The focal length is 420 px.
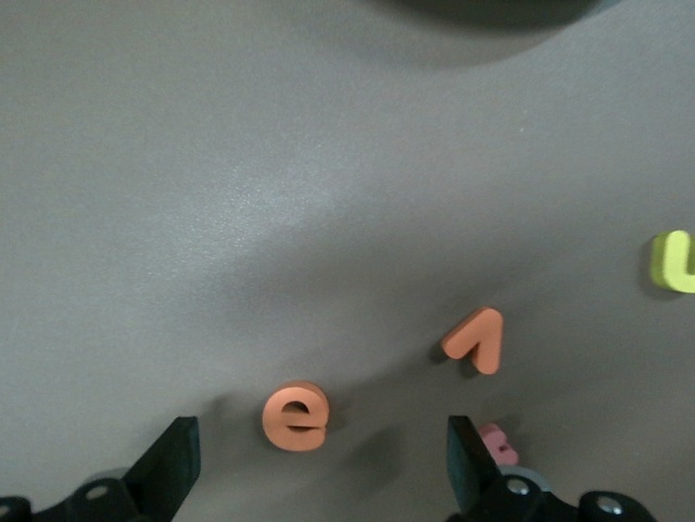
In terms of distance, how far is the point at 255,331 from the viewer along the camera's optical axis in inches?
6.60

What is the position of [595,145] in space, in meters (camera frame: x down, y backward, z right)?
(-0.049, -0.169, 0.099)

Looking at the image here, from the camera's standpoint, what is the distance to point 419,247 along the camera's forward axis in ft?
0.55

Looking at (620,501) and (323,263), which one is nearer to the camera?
(620,501)

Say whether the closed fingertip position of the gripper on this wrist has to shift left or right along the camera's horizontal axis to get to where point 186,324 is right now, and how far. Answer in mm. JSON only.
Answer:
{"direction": "left", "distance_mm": 55}

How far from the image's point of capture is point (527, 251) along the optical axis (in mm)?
170

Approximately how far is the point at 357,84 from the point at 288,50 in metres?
0.03

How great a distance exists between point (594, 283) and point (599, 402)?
5.0 centimetres

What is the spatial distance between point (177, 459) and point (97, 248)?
8.7cm

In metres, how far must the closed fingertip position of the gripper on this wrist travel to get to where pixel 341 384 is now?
0.02

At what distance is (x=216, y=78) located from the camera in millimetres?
162

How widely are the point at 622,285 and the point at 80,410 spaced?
8.88 inches

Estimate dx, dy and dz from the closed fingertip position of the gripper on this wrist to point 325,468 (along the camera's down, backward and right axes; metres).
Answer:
(0.020, -0.007, 0.000)

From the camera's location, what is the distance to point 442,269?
0.17 metres

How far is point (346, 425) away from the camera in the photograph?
0.17 meters

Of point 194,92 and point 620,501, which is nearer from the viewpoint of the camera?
point 620,501

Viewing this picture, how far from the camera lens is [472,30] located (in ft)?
0.54

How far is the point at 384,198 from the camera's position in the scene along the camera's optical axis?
167 mm

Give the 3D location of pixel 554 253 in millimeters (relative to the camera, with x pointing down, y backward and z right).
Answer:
(-5, -171, 83)

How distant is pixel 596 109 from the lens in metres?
0.17

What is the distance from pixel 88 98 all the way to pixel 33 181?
39 millimetres

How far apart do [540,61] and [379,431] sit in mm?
162

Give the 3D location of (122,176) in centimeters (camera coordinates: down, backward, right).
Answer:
(-3.5, -16.3, -8.9)

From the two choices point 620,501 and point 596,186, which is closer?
point 620,501

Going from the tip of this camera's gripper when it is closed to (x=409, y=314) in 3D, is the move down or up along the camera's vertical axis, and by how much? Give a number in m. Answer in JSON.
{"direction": "up", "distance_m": 0.043}
